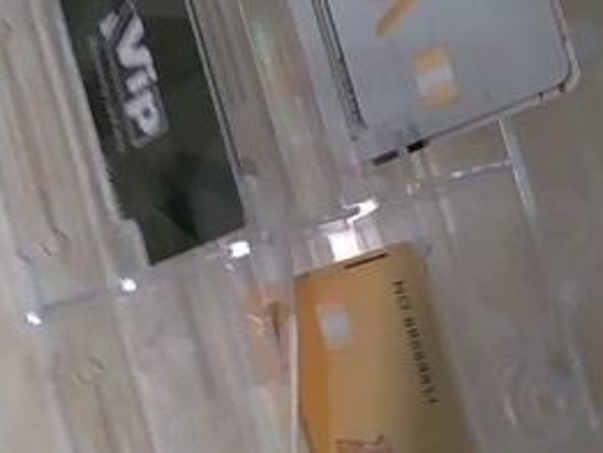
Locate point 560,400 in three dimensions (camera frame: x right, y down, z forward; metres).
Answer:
(0.079, 0.053, 0.275)

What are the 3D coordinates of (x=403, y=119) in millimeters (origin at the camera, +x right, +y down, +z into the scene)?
(20, -21, 185)

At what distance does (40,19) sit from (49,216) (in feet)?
0.183

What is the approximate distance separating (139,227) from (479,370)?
0.381 ft

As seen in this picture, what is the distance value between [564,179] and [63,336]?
15.9 centimetres

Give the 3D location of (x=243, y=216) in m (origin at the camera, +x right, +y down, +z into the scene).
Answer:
(-0.012, -0.002, 0.187)

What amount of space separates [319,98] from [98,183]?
85mm

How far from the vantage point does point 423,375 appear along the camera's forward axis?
0.171 meters

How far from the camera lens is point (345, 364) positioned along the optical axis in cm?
18.6

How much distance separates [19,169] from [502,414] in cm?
15.7

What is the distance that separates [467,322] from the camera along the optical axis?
0.272 metres

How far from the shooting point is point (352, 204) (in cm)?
18.9

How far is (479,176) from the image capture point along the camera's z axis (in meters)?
0.280

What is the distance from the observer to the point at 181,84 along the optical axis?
0.195 m

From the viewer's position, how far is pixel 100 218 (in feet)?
0.830

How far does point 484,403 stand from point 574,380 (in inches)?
1.20

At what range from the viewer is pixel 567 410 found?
0.903ft

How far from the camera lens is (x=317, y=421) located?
0.196 metres
